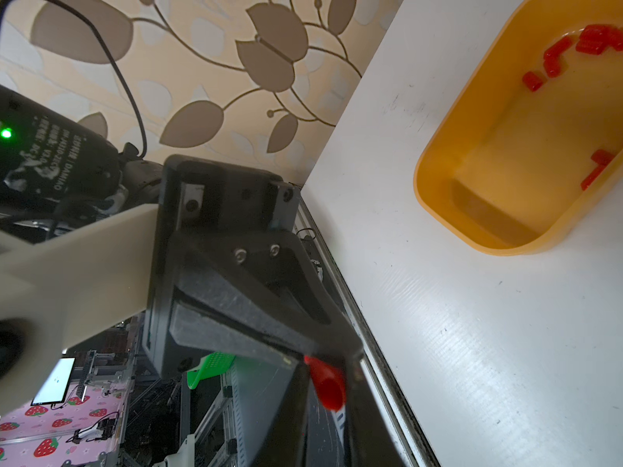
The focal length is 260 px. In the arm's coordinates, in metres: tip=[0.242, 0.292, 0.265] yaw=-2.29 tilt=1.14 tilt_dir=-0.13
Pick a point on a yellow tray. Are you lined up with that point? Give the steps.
Yellow tray: pixel (505, 164)
Spot straight below the gripper: (324, 377)
Gap right in the image: about 0.019 m
Gap up in the image: about 0.194 m
Image right, in the arm's axes = (cos(yaw), sin(yaw)) = (cos(-2.29), sin(-2.29)) = (-0.659, -0.752)
Image up, in the arm's axes = (-sin(yaw), cos(yaw)) = (0.752, -0.659)
Move = gap right * image right + gap up * image up = 0.019 * (-0.659, -0.752) + 0.194 * (0.752, -0.659) = (0.133, -0.142) m
Target = tip + move = (0.242, 0.292) + (0.133, -0.142) = (0.375, 0.150) m
Length of the move = sqrt(0.133^2 + (-0.142)^2) = 0.195 m
Lined up (within 0.02 m)? 0.195 >= 0.02, so no
